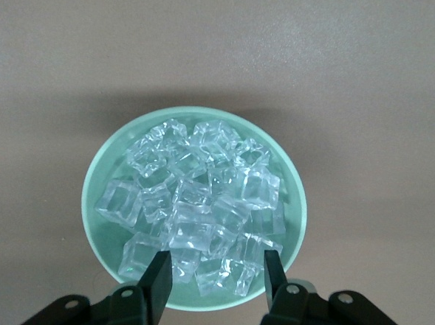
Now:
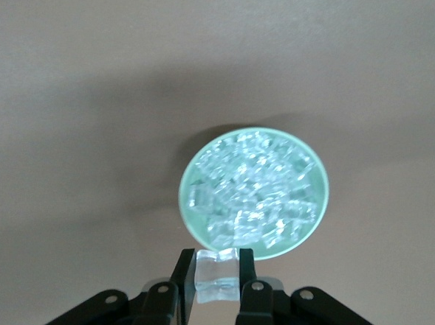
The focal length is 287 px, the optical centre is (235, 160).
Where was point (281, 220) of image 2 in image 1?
[228, 261]
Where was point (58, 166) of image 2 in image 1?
out of view
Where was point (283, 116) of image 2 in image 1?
[266, 116]
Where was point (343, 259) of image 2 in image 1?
out of view
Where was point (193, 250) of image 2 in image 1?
on the gripper
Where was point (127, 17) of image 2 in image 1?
out of view
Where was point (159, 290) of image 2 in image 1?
on the gripper
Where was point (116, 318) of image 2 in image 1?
on the gripper
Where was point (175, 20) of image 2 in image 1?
out of view
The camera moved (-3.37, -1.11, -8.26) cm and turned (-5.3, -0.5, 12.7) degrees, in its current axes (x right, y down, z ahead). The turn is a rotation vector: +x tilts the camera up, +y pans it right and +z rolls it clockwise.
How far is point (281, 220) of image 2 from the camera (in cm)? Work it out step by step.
Same point in image 1: (228, 261)
Lens distortion: small
Corrected for the turn = (228, 261) rotated by (5.3, 0.5, -12.7) degrees = (250, 231)
Shift in x = 250 - 281 = -31 px
Pixels from centre = 250 - 235 = 15 px
Depth = (focal length * move right - pixels from centre * move ahead) / shift = (287 * (-3.37) - 15 * (-8.26)) / (-31) = (-967.19 - (-123.9)) / (-31) = -843.29 / (-31) = 27.2 cm
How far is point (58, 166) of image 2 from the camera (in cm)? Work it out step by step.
Same point in image 1: out of view, so can't triangulate
Estimated depth: about 29.7 cm
